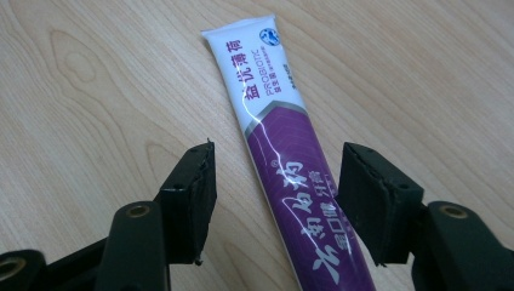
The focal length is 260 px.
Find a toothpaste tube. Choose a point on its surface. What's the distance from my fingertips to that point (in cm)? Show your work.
Where the fingertips would meet: pixel (277, 160), depth ≈ 11.2 cm
Toothpaste tube: pixel (297, 180), depth ≈ 12.1 cm
Ahead = object depth - fingertip depth = 12.1 - 11.2 = 0.9 cm
Right of the fingertips ≈ 1.0 cm
Down from the fingertips ≈ 0.9 cm
Total distance = √(ahead² + right² + down²) = √(0.9² + 1.0² + 0.9²) = 1.6 cm
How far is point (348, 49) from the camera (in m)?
0.165
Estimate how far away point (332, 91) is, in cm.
15.7
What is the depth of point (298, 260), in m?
0.115
